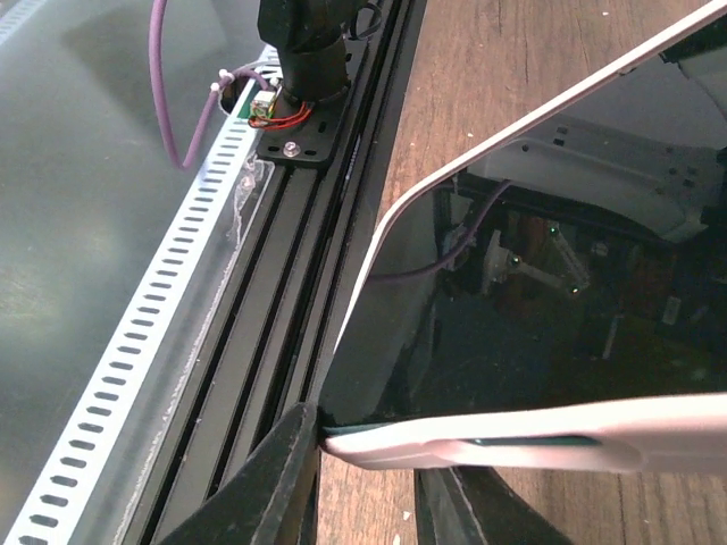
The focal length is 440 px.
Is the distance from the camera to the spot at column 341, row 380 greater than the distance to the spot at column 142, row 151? no
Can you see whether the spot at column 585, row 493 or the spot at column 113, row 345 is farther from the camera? the spot at column 113, row 345
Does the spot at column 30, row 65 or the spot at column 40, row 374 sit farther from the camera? the spot at column 30, row 65
